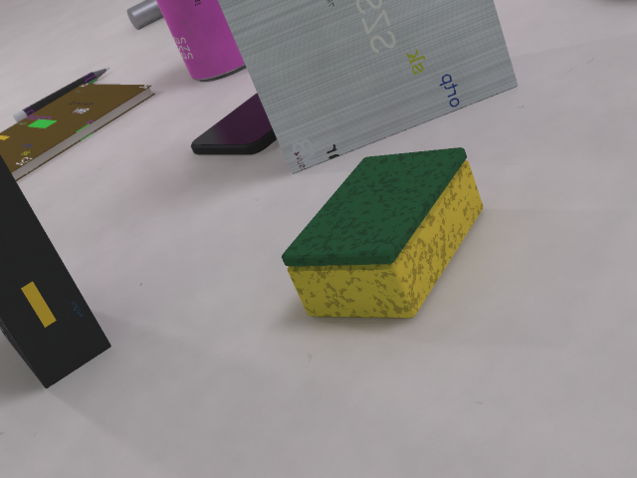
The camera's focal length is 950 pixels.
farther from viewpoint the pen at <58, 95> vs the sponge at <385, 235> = The pen
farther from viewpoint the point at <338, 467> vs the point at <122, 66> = The point at <122, 66>
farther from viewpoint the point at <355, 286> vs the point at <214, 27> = The point at <214, 27>
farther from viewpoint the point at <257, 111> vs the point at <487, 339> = The point at <257, 111>
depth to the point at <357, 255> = 40.2 cm
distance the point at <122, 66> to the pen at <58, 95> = 7.8 cm
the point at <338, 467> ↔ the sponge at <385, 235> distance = 10.6 cm
